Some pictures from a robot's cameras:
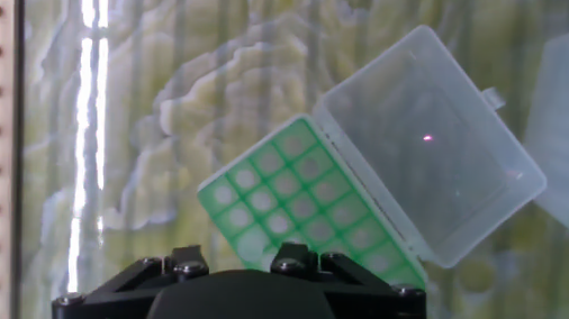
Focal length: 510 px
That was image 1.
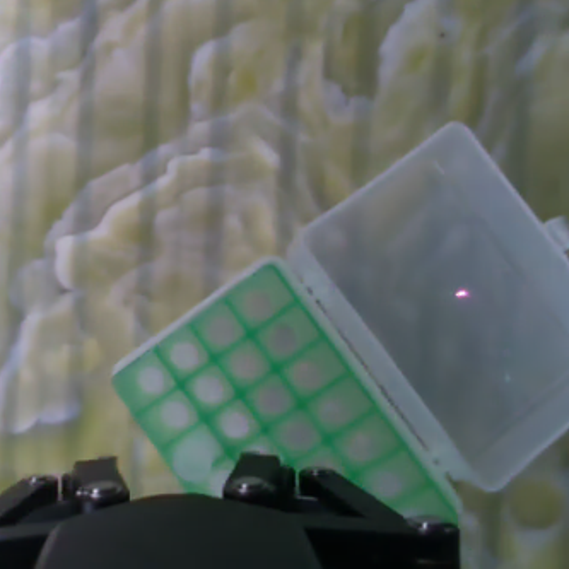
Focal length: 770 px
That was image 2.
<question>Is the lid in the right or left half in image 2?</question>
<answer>right</answer>
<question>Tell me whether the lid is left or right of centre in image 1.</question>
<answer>right</answer>
